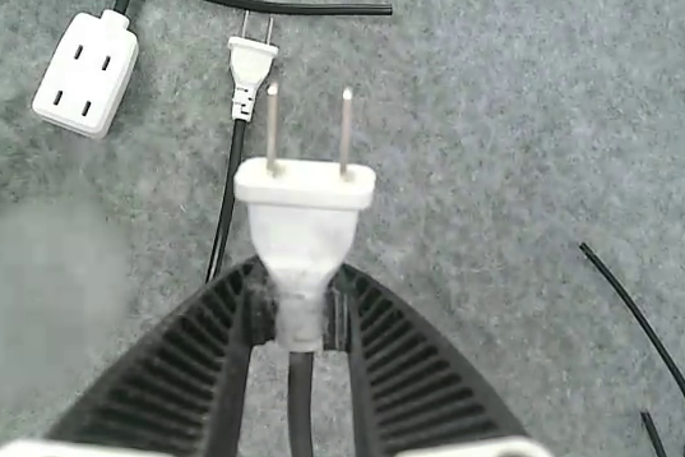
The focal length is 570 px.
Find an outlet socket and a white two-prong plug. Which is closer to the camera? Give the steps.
Outlet socket: at (83, 74), depth ≈ 24.7 cm
White two-prong plug: at (301, 202), depth ≈ 11.4 cm
Depths: 11.4 < 24.7
Closer to the camera: white two-prong plug
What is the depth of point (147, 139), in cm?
27.0
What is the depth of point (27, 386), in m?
0.248
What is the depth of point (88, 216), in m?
0.260
